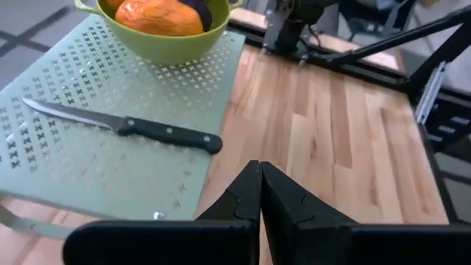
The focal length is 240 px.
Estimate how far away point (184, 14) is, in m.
0.251
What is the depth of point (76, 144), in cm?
22.8
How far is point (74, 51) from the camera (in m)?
0.303
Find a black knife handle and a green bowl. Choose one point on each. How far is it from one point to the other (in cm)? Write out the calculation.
Black knife handle: pixel (171, 135), depth ≈ 24.8 cm
Green bowl: pixel (169, 50), depth ≈ 25.8 cm
Gap in the image plane ≈ 9.2 cm
Depth gap = 25.8 − 24.8 = 1.0 cm
Total distance = √(gap in the image plane² + depth gap²) = √(9.2² + 1.0²) = 9.3 cm
